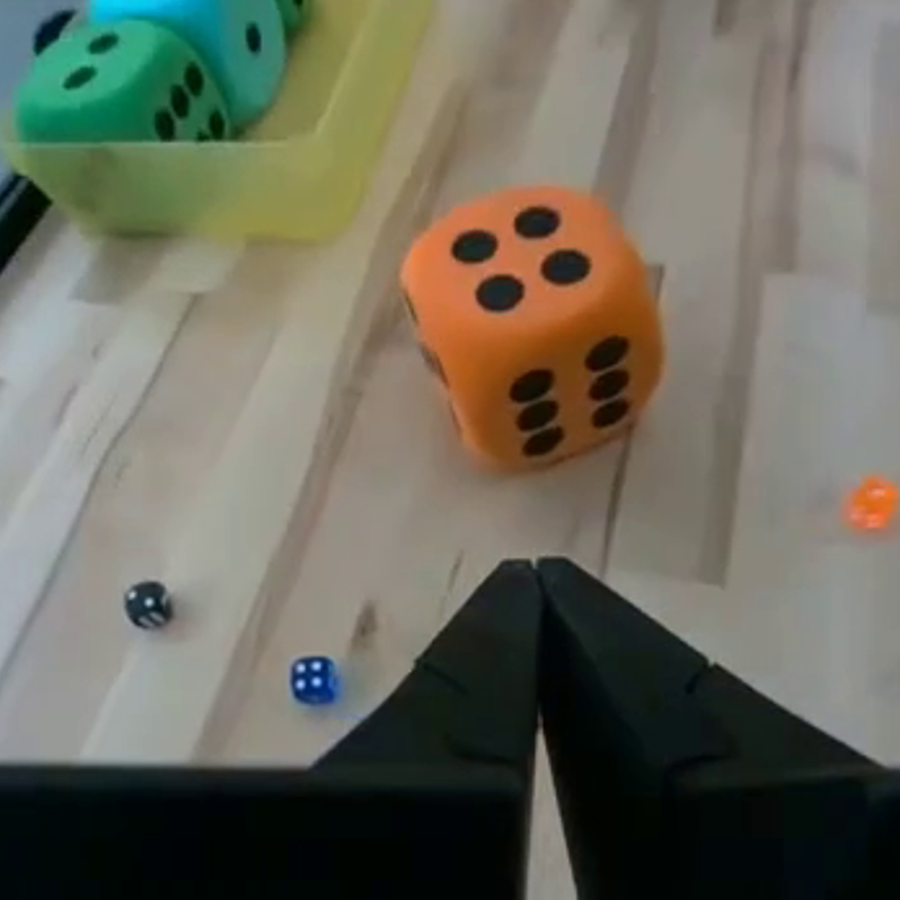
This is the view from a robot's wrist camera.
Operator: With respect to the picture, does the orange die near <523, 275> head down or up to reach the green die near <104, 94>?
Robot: up
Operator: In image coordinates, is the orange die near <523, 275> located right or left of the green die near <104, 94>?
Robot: right
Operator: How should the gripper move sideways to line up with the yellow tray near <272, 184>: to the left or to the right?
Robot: left
